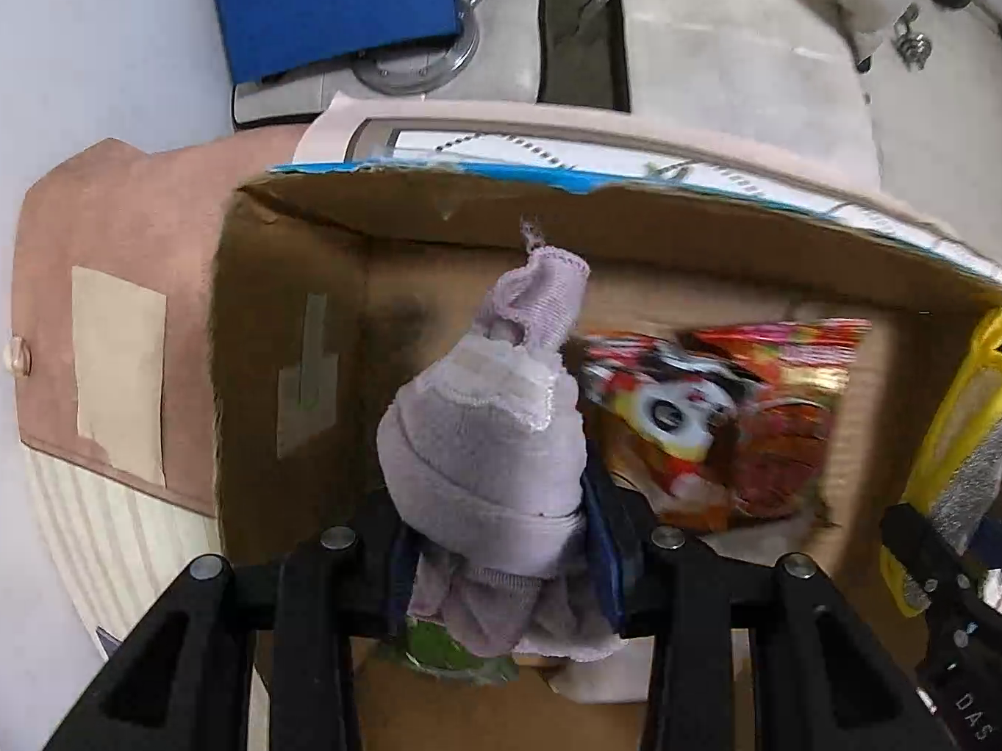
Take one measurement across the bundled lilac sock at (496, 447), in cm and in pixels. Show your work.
Real size ≈ 4.2 cm
Endpoints: (378, 457), (585, 440)
Size in pixels = √((585 − 378)² + (457 − 440)²) = 208 px
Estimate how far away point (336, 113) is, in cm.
22.0
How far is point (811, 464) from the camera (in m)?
0.163
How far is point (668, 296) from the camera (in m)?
0.193
